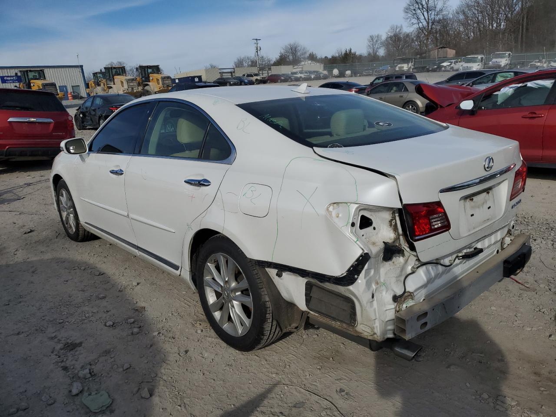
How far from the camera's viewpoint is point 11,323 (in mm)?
3486

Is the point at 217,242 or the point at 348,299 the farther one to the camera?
the point at 217,242

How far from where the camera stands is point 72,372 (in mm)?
2863

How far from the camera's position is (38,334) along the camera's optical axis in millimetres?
3324

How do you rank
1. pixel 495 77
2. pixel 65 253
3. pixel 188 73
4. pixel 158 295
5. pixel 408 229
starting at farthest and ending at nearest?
pixel 188 73 > pixel 495 77 > pixel 65 253 > pixel 158 295 > pixel 408 229

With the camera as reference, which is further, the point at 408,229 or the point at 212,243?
the point at 212,243

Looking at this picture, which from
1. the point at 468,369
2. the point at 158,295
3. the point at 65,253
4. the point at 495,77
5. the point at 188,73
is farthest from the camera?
the point at 188,73

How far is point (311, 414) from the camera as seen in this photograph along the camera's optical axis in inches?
95.0

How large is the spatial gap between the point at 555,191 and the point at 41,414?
6285 mm

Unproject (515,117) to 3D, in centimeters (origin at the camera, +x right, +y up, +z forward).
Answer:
(343, 131, 652)

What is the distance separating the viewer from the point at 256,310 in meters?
2.65

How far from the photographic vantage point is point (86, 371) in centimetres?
286

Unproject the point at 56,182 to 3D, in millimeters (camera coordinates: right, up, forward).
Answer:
(-2614, 305, 5324)

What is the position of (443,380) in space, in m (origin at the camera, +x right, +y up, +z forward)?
(0.96, -0.99, 2.62)

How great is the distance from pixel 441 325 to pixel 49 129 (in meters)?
9.24

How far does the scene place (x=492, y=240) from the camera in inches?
108

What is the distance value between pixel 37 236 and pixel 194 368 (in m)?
3.71

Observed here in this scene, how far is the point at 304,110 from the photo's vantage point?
3156mm

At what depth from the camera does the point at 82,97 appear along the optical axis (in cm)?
5725

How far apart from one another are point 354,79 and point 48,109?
127 ft

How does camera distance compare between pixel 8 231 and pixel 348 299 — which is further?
pixel 8 231

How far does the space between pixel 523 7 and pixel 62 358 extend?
77.1 meters

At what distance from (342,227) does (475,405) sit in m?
1.23
